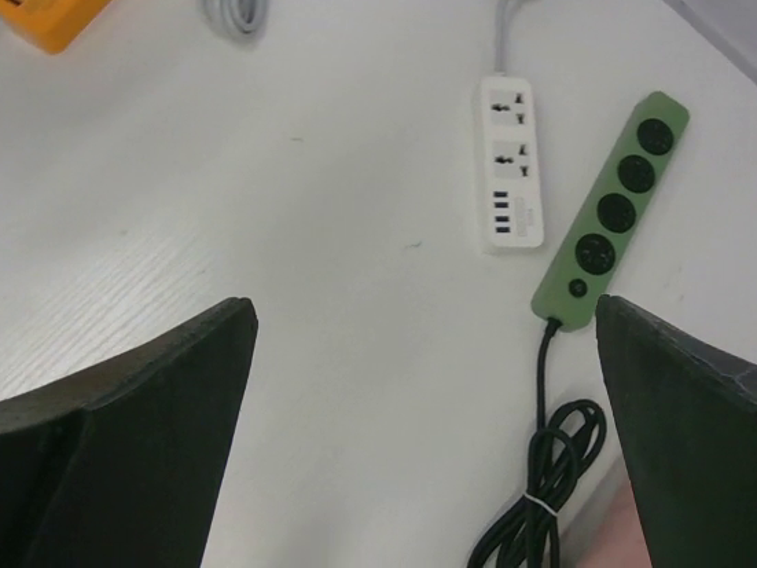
<question>Would the white power strip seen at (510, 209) have to shift to the right or to the left to be centred horizontally in the shot?
[a] right
[b] left</question>
<answer>b</answer>
<question>Assess: is the white power strip too wide for a finger spread of 8 cm?
[a] Yes
[b] No</question>
<answer>b</answer>
